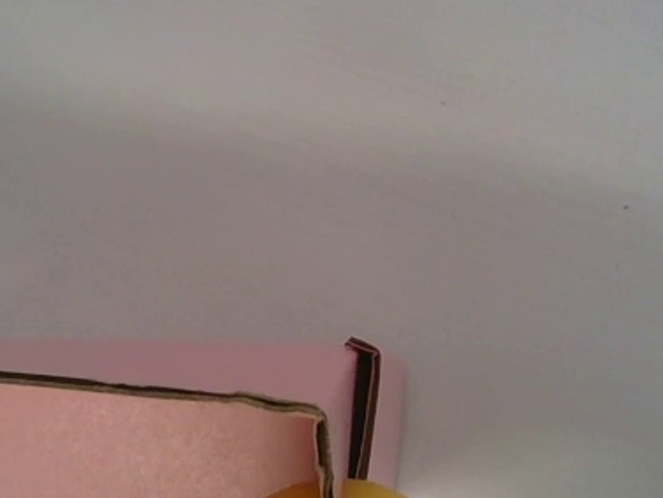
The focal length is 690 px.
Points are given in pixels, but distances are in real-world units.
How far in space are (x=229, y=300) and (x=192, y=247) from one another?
0.022 metres

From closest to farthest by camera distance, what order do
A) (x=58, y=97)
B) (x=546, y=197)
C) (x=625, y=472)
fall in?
(x=625, y=472) < (x=546, y=197) < (x=58, y=97)

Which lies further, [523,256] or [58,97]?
[58,97]

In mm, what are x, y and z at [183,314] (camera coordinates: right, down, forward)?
(-46, 20, 213)

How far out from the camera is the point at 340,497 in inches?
3.34

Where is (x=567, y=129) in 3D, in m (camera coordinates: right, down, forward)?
(0.072, -0.037, 0.211)

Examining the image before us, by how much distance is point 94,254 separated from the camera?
224mm

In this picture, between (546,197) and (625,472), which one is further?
(546,197)

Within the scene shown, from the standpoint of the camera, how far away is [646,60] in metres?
0.214

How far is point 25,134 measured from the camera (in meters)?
0.241

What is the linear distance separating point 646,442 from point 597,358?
25 mm

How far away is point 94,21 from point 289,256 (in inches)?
4.67

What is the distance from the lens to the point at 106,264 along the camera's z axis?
222 millimetres

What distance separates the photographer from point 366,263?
20.9 centimetres

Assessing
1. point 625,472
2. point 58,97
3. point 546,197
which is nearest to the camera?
point 625,472

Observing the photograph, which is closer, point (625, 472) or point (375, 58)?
point (625, 472)

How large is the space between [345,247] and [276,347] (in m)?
0.037

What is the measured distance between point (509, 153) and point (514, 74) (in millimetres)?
27

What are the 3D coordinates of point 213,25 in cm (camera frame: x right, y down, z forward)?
(-4.2, -7.9, 24.2)

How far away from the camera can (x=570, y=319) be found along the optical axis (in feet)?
0.641

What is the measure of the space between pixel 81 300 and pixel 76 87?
7.8cm

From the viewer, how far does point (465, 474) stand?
0.616 feet

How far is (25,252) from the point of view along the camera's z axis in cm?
22.8
